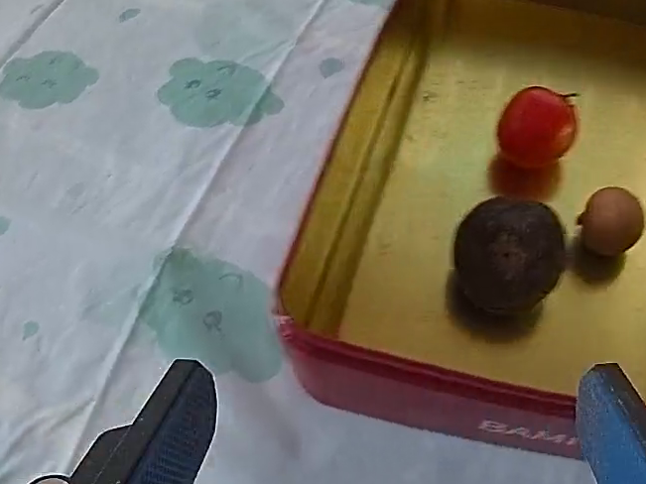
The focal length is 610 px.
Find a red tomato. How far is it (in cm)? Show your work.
Location: (537, 129)
Edges: (522, 167), (552, 90)
Apparent size = √((552 - 522)² + (167 - 90)²) = 83 px
Actual size ≈ 3.3 cm
Depth = focal length · actual size / apparent size = 610 · 3.3 / 83 = 24.3 cm
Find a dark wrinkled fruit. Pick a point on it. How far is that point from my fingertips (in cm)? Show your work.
Where the fingertips would meet: pixel (392, 367), depth ≈ 13.1 cm
Dark wrinkled fruit: pixel (509, 249), depth ≈ 19.4 cm
Ahead = object depth - fingertip depth = 19.4 - 13.1 = 6.3 cm
Right of the fingertips ≈ 3.8 cm
Down from the fingertips ≈ -2.1 cm
Total distance = √(ahead² + right² + down²) = √(6.3² + 3.8² + (-2.1)²) = 7.7 cm
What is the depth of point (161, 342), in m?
0.203
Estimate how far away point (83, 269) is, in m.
0.220
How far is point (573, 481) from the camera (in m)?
0.175
